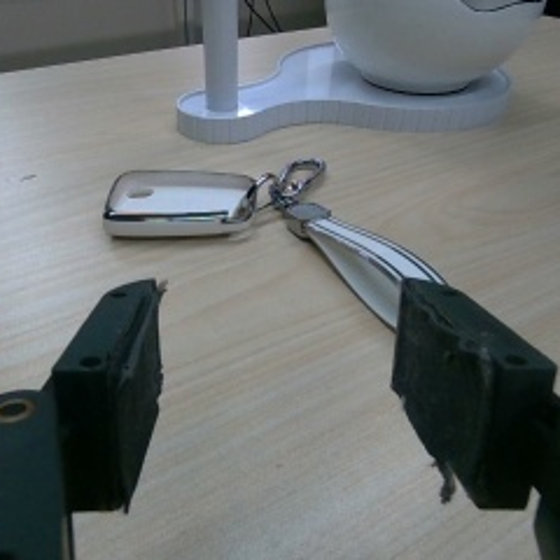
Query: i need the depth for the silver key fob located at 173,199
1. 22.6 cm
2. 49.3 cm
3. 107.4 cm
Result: 1. 22.6 cm
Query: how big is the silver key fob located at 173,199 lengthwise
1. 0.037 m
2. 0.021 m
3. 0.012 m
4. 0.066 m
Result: 4. 0.066 m
